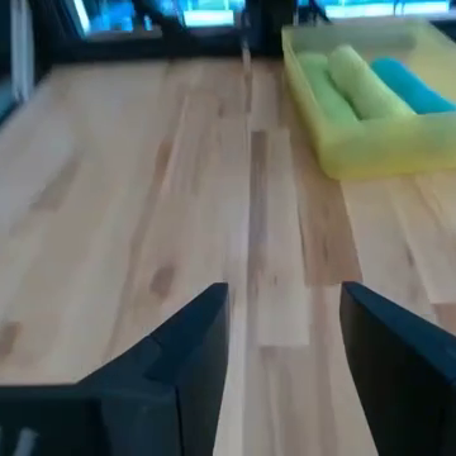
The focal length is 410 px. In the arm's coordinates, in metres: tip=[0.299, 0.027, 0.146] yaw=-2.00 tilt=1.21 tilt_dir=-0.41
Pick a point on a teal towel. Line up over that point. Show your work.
Teal towel: at (414, 86)
Where the gripper would land: below the image
Error right in the image: about 0.165 m
Error up in the image: about 0.359 m
Image right, in the arm's axes = (cos(yaw), sin(yaw)) = (cos(-2.00), sin(-2.00)) = (-0.416, -0.909)
Image up, in the arm's axes = (-sin(yaw), cos(yaw)) = (0.909, -0.416)
Move = error right * image right + error up * image up = 0.165 * (-0.416, -0.909) + 0.359 * (0.909, -0.416) = (0.258, -0.299) m
Goal = tip + move = (0.299, 0.027) + (0.258, -0.299) = (0.557, -0.272) m
Distance to move = sqrt(0.258^2 + (-0.299)^2) = 0.395 m
Already lined up (within 0.02 m)? 0.395 >= 0.02, so no
